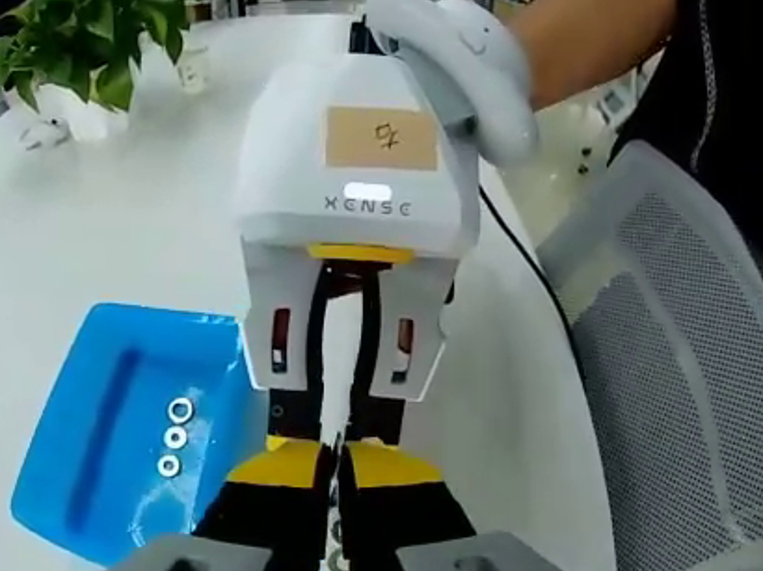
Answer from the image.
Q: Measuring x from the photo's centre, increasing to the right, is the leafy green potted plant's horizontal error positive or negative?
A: negative
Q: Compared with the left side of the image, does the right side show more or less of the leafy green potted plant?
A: less
